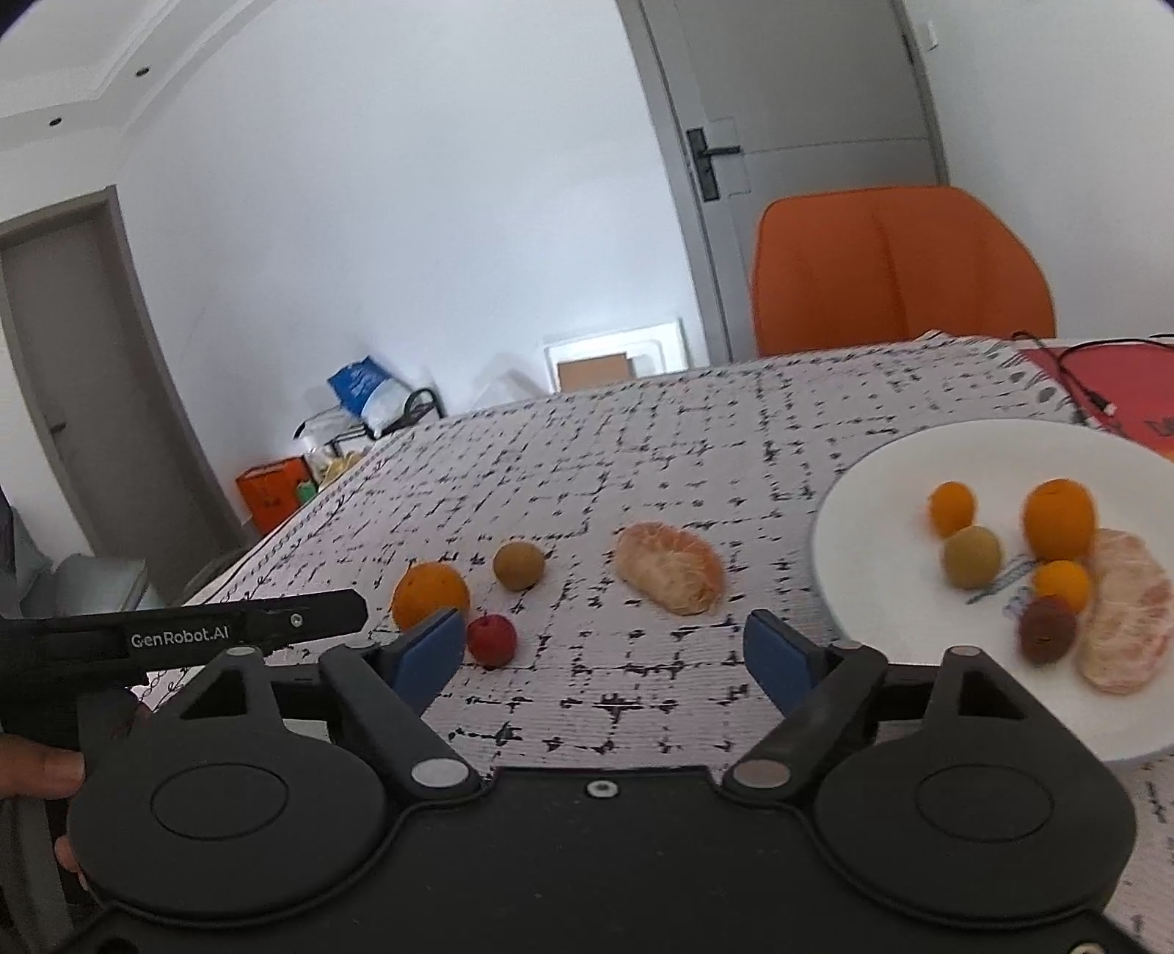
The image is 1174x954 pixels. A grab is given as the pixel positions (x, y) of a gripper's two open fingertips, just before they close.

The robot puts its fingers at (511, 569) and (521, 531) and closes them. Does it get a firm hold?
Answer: No

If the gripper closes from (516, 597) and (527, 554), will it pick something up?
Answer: Yes

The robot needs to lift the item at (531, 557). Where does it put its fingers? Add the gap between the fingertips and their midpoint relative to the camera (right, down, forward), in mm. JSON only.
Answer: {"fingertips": [[475, 571], [579, 564]], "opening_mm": 64, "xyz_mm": [-43, 46, 296]}

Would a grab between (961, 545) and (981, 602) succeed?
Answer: Yes

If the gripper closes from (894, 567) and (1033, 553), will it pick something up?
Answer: No

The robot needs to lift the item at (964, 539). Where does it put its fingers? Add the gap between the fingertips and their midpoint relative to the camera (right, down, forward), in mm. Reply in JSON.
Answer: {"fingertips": [[920, 572], [1017, 572]], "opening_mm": 46, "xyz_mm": [154, 37, 191]}

